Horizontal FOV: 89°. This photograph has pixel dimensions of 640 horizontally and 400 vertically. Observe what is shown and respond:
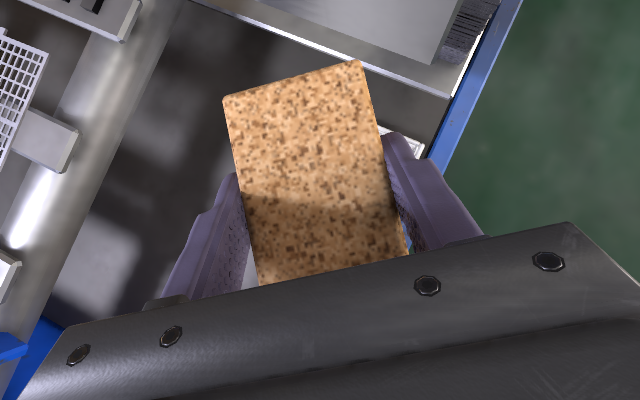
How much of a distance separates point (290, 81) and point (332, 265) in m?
0.078

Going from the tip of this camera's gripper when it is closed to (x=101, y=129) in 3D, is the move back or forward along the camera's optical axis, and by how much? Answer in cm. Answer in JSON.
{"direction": "forward", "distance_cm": 14.0}

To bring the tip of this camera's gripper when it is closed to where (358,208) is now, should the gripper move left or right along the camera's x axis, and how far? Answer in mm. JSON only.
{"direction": "right", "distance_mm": 18}

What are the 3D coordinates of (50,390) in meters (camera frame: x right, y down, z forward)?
(-0.051, 0.036, 0.061)

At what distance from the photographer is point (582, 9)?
3.451ft

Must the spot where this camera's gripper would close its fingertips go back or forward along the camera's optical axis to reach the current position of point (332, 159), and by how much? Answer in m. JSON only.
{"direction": "back", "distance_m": 0.021}

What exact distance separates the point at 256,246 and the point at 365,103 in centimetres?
7.3

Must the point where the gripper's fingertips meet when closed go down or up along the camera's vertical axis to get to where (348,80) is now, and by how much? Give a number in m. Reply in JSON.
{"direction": "up", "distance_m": 0.035}

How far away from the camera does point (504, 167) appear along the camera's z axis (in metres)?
1.052

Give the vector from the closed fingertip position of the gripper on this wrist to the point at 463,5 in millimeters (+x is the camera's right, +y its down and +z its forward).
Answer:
(111, -134, 94)

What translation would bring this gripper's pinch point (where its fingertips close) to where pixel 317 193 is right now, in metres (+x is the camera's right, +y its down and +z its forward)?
(0.001, 0.011, -0.021)

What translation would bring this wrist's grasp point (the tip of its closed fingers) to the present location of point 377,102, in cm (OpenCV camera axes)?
(7.6, -11.2, 26.5)

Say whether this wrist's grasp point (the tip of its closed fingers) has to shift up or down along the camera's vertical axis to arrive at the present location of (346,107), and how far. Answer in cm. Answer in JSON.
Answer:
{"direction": "up", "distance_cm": 2.4}

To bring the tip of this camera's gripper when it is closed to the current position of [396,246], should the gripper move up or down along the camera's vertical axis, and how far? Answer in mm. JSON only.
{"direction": "down", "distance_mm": 31}

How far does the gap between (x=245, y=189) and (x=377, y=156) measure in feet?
0.183

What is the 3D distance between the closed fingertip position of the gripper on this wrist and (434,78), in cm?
23.4

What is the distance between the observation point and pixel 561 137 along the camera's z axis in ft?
3.397

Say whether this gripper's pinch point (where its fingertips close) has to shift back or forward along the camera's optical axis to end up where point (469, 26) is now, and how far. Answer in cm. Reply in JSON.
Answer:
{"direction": "forward", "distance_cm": 11.1}

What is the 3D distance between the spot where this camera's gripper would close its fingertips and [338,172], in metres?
0.024

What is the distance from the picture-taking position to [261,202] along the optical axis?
0.134 m
